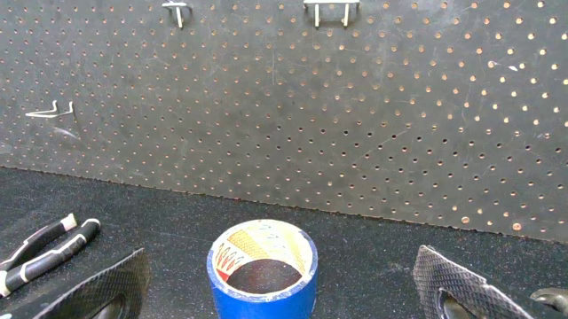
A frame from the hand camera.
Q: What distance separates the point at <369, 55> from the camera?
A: 296 mm
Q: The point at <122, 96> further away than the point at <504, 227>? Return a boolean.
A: true
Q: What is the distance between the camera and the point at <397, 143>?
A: 320 mm
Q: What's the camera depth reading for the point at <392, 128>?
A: 315 mm
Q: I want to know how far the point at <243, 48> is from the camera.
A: 323 mm
